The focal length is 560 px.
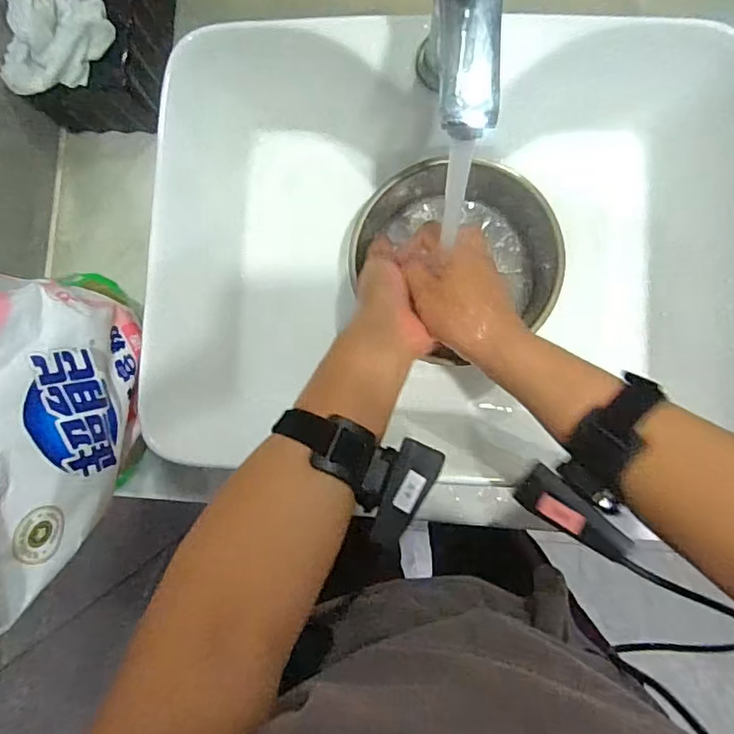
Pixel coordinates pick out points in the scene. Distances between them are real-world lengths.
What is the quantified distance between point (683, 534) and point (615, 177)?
13.94 inches

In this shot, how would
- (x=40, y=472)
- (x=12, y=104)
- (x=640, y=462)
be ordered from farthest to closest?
(x=12, y=104)
(x=40, y=472)
(x=640, y=462)

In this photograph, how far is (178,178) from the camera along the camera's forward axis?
46.5cm

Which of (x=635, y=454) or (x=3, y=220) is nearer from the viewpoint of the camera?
(x=635, y=454)

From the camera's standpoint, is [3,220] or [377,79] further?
[3,220]

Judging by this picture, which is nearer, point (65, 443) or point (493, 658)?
point (493, 658)

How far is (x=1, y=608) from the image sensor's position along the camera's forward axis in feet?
1.12

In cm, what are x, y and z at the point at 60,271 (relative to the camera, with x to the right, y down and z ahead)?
(-33.4, -10.7, 58.5)

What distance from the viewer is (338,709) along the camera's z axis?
26.3 cm

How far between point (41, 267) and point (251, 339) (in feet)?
0.80

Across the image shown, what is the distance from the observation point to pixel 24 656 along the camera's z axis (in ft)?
1.98

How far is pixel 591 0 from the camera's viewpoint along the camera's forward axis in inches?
22.96

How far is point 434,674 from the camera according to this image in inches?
11.95

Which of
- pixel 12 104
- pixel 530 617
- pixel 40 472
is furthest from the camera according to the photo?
pixel 12 104

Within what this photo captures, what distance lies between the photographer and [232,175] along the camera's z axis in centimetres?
51.6

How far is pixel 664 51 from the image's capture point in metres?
0.46

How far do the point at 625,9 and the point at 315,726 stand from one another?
2.298 feet

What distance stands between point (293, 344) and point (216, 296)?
11.7 centimetres

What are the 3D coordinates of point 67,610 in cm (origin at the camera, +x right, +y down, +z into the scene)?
(-34.8, 27.8, 65.7)

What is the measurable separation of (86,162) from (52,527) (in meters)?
0.41

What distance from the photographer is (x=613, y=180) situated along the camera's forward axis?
529mm

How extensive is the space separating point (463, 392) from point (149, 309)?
292 millimetres

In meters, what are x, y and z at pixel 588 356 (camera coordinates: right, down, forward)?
(0.215, -0.014, 0.558)
